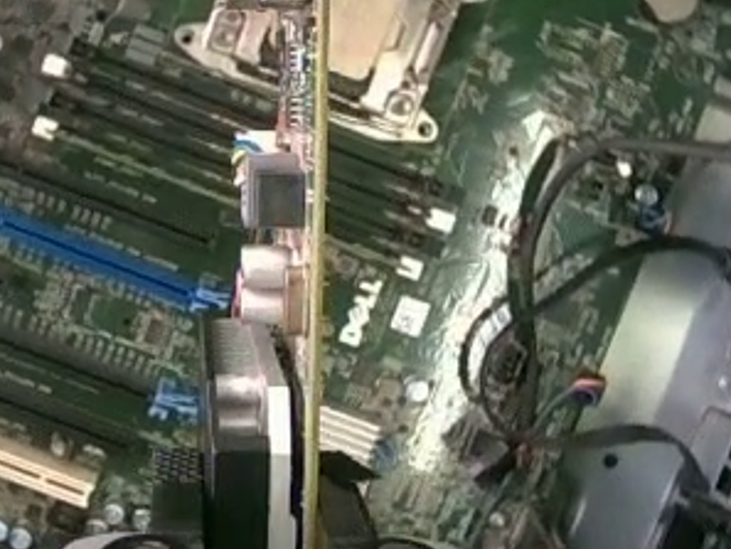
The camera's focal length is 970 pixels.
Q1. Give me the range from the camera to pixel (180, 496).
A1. 13 centimetres

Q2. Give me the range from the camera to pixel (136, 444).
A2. 36 centimetres

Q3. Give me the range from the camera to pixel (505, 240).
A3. 37 centimetres

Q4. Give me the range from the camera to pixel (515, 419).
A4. 38 centimetres

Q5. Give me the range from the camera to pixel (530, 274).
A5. 37 centimetres

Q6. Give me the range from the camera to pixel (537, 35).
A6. 37 centimetres

